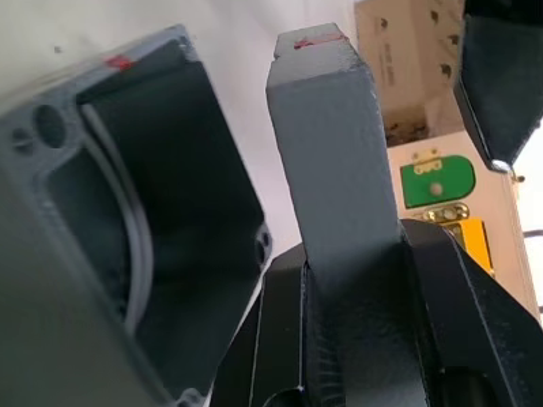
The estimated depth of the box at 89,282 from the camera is 9.9 cm.
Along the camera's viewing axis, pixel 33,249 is 9.7 cm out.
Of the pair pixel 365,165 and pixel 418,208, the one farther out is pixel 418,208.
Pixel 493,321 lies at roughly 6.4 cm from the camera.
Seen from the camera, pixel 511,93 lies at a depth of 15.5 cm.
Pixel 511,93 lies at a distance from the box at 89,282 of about 12.8 cm.
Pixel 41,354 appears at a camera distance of 10.9 cm.
